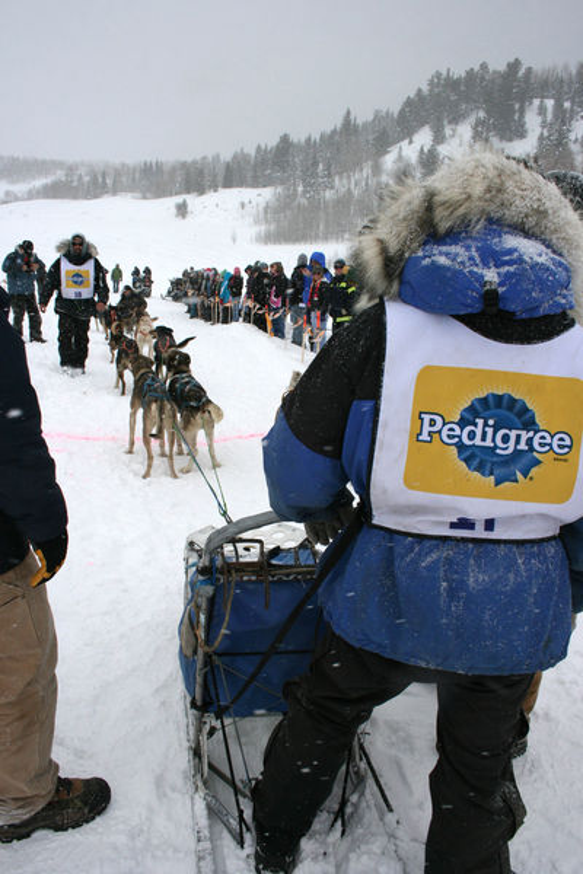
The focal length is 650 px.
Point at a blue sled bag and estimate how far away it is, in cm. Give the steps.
Position in the image: (245, 622)
Opposite edges: (228, 714), (255, 517)
Span in the image = √((255 - 228)² + (714 - 517)²) = 199 px
Real span ≈ 67.9 cm
Distance = focal length · real span / span in the image = 650 · 67.9 / 199 = 221.8 cm
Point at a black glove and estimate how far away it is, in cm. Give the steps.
Position in the image: (50, 558)
Opposite edges: (34, 586), (64, 532)
Span in the image = √((64 - 34)² + (586 - 532)²) = 62 px
Real span ≈ 17.7 cm
Distance = focal length · real span / span in the image = 650 · 17.7 / 62 = 185.6 cm
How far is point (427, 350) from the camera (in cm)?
152.8
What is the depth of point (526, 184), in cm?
158.7
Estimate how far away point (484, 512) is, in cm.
154.2
